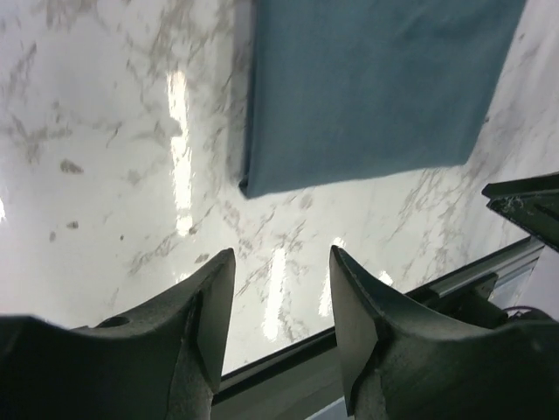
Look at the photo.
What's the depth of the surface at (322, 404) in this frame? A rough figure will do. Roughly 45 cm.
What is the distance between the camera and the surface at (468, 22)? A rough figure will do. Roughly 27 cm.
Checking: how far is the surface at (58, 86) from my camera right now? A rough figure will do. Roughly 16 cm.
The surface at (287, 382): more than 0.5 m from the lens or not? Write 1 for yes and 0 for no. 0
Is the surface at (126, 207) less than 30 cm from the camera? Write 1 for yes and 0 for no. 1
